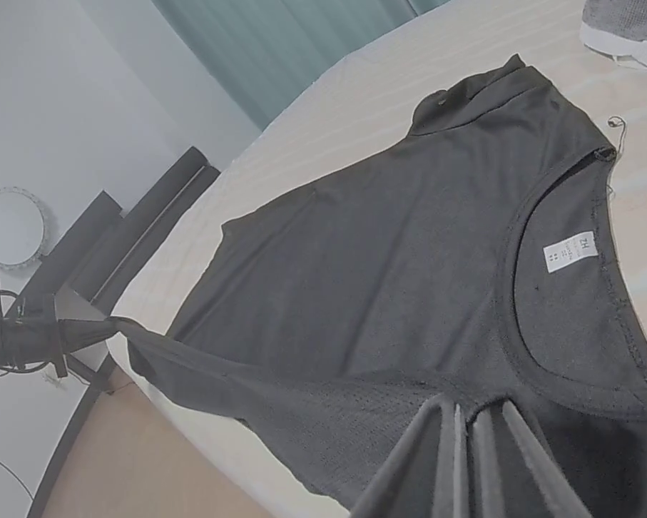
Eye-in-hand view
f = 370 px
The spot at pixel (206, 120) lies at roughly 258.3cm from the camera.
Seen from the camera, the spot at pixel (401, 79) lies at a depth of 66.1cm.
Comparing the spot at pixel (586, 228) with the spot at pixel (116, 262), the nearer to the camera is the spot at pixel (586, 228).
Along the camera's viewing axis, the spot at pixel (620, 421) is 10.9cm out.
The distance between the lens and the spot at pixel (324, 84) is 127.8cm.
